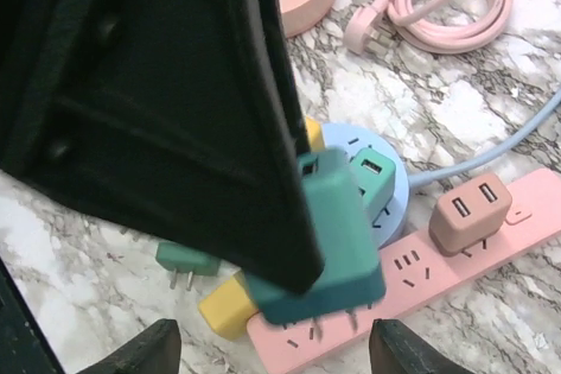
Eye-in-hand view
If the camera's far clipping plane were pulled steadily inward, which of the round blue socket hub or the teal plug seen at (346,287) would get clipped first?
Options: the round blue socket hub | the teal plug
Answer: the round blue socket hub
If a crop box centered on the round blue socket hub were slid until it was centered on the pink power strip, would it slide left or right?
Options: right | left
Answer: right
From the camera's view, which side of the round blue socket hub should I push, left or right, to slide it toward the pink power strip?
Options: right | left
Answer: left
Would the camera flash's light be weaker by the time it reached the round blue socket hub than at the teal plug?
Options: no | yes
Answer: yes
In top-left-origin pixel coordinates, is the y of the round blue socket hub minus the y of the teal plug negative or positive?
Options: negative | positive
Answer: negative
